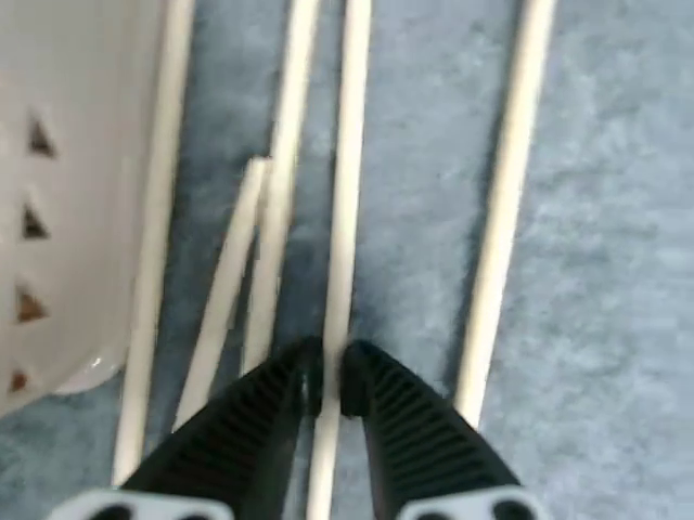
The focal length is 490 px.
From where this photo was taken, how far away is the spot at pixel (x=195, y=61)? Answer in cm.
approx. 12.9 cm
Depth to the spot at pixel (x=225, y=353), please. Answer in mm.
approx. 134 mm
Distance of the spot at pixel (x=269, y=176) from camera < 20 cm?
yep
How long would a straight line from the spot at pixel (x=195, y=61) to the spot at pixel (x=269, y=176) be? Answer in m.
approx. 0.036 m
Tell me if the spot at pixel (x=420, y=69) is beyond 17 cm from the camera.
nope
